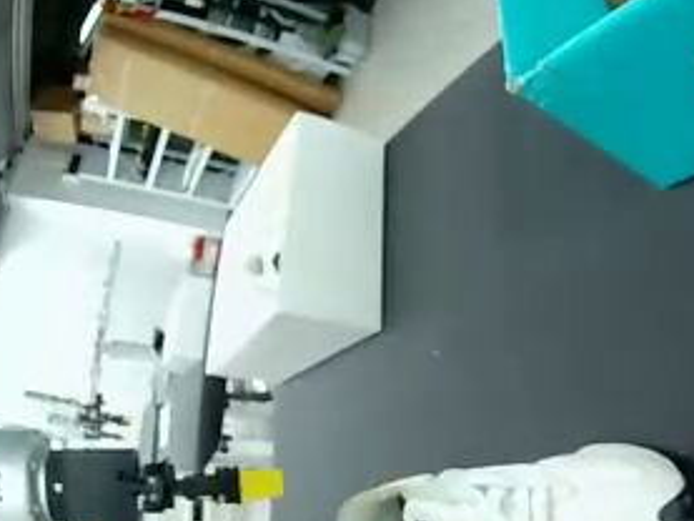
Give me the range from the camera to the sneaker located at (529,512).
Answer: It's about 11.0 in away.
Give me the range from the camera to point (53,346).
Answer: It's about 167.9 in away.
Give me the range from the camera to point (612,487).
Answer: It's about 10.1 in away.
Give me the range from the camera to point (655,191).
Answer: It's about 13.7 in away.
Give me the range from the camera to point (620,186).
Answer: It's about 15.0 in away.
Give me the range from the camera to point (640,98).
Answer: It's about 10.3 in away.
